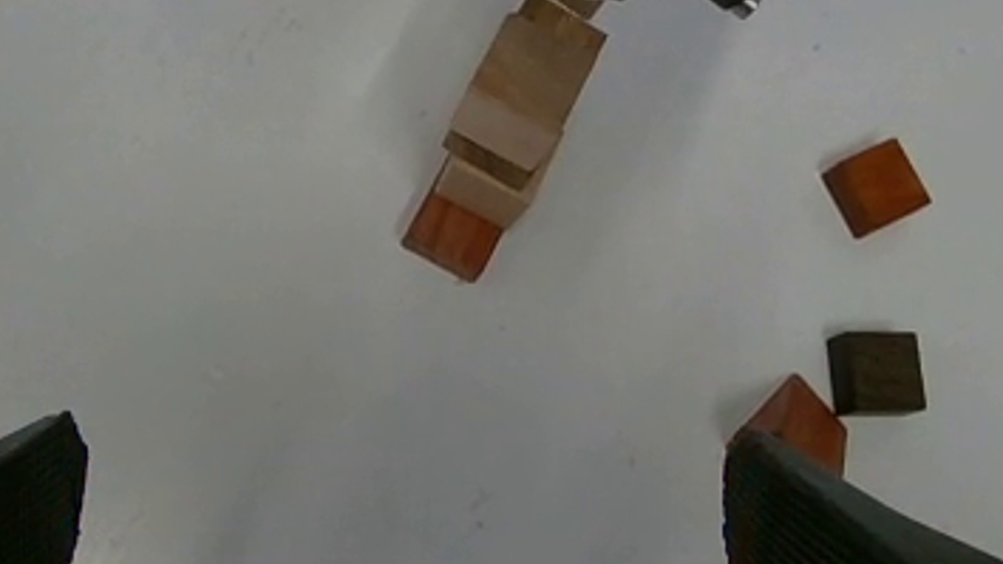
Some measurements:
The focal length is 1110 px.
Operator: Does the small dark brown block seen at <876, 369> have a width larger than 20mm?
(A) Yes
(B) No
Robot: A
Operator: With the reddish-brown block seen at <449, 233> as reference, pick right or left: where is the small dark brown block seen at <876, 369> in the image?
(A) right
(B) left
Robot: A
Operator: If someone slid the reddish-brown block seen at <449, 233> over to the small dark brown block seen at <876, 369>, would it travel up or down in the frame?
(A) up
(B) down
Robot: B
